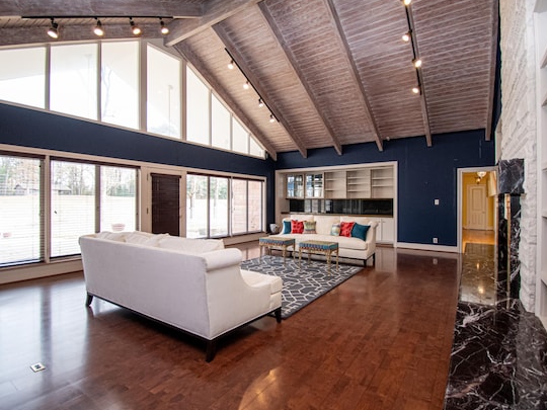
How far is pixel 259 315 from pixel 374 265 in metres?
3.63

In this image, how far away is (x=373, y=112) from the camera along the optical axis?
7.19 meters

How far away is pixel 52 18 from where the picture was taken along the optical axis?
13.1ft

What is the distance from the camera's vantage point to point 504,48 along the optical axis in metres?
2.68

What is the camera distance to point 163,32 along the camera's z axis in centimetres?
506

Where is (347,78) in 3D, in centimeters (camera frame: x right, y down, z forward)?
(169, -287, 637)

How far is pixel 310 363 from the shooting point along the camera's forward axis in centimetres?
228

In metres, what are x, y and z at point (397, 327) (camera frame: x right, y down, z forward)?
(1.28, 1.26, 2.92)

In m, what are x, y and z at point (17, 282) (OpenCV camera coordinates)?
(-4.10, 1.25, 4.58)

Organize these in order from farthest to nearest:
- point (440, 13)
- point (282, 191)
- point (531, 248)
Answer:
point (282, 191) → point (440, 13) → point (531, 248)

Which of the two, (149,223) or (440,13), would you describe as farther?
(149,223)

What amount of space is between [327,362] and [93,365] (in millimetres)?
1872

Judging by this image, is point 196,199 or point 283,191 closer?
point 196,199

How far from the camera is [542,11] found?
158cm

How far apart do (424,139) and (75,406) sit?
8547 millimetres

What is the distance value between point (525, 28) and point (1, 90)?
259 inches

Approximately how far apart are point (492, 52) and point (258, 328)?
6031 mm

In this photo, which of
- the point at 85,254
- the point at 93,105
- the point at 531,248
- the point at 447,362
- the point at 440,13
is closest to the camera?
the point at 531,248

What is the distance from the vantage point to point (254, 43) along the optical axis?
6.02 meters

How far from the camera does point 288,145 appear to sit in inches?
384

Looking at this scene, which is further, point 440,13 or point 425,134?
point 425,134

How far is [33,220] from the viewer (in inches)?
194

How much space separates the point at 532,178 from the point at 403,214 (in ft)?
21.8
